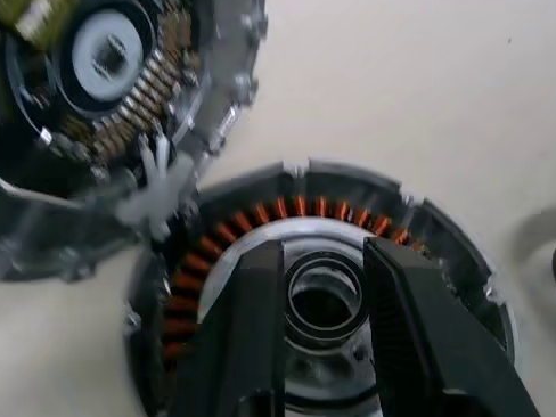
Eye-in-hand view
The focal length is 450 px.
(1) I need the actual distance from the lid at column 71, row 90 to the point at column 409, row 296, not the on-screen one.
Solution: Roughly 8 centimetres in a straight line.
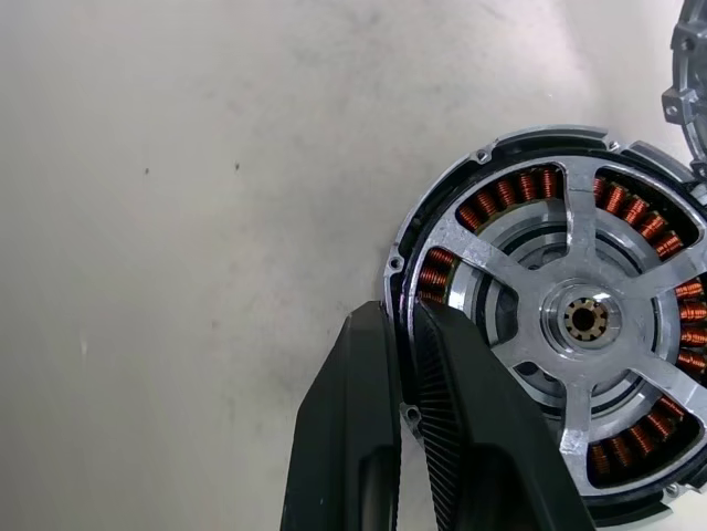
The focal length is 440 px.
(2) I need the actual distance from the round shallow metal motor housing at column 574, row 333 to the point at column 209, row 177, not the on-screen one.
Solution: Roughly 10 centimetres in a straight line.
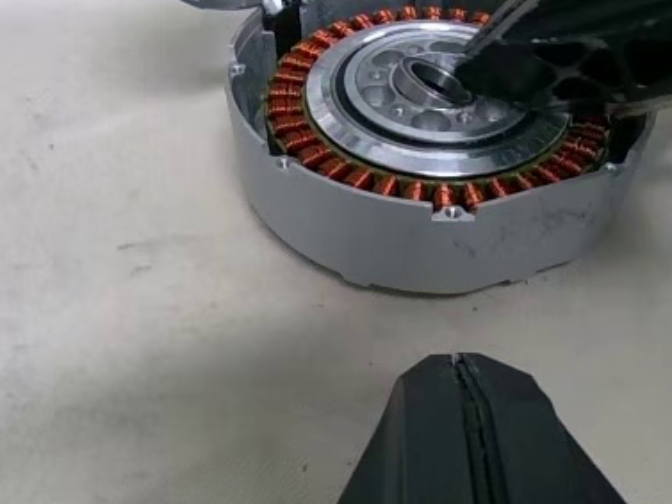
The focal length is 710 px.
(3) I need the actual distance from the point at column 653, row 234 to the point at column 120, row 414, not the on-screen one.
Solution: Roughly 12 centimetres in a straight line.
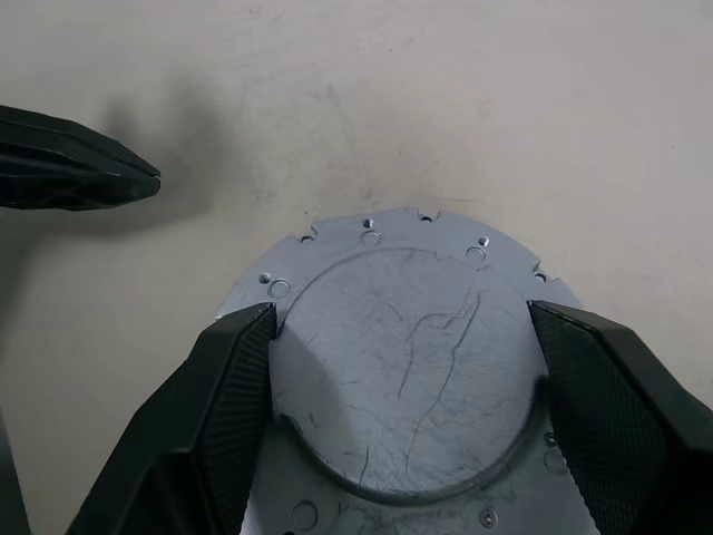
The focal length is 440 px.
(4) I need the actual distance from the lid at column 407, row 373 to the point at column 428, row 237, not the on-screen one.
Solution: Roughly 4 centimetres in a straight line.
